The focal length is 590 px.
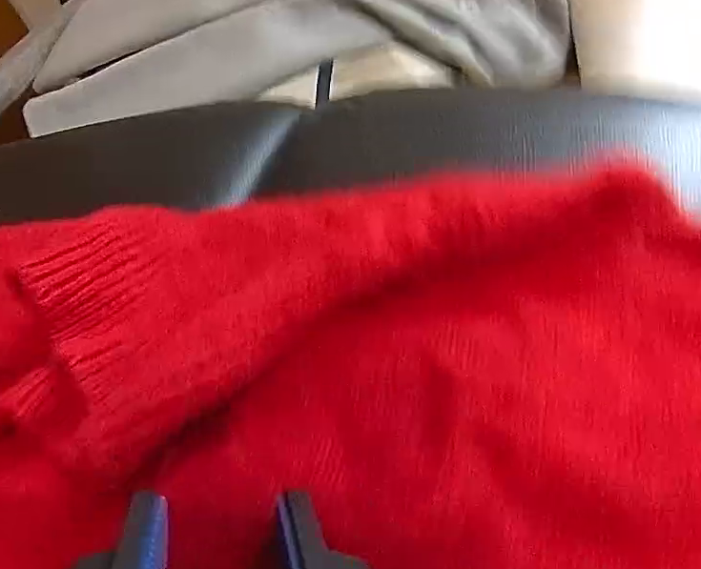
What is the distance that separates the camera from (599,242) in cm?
16.5

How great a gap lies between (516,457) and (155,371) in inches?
3.79

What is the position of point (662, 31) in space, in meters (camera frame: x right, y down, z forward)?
(0.289, -0.226, 0.435)

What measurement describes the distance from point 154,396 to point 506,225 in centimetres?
11.1

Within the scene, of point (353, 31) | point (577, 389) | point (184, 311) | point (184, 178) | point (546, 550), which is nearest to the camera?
point (546, 550)

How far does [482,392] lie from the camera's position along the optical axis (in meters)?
0.139

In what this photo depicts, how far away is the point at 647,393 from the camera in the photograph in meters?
0.133

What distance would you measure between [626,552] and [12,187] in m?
0.398

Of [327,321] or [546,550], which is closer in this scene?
[546,550]

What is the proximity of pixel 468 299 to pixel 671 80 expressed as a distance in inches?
15.35

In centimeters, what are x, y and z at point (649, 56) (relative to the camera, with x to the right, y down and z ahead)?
(26.7, -19.7, 43.1)

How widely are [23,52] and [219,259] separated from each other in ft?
2.288

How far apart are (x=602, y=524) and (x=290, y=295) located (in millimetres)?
101

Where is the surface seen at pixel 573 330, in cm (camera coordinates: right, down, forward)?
(6.1, 1.1, 15.0)

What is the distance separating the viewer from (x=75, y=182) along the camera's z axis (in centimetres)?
31.9

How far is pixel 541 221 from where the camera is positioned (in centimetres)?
16.7

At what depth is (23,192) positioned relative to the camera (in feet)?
1.105

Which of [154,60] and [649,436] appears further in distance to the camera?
[154,60]

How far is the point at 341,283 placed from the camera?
0.165 meters

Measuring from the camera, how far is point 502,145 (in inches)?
9.38

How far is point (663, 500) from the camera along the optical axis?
112 millimetres

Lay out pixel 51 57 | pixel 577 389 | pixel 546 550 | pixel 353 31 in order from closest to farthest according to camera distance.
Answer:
pixel 546 550
pixel 577 389
pixel 353 31
pixel 51 57

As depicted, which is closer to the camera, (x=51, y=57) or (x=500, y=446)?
(x=500, y=446)
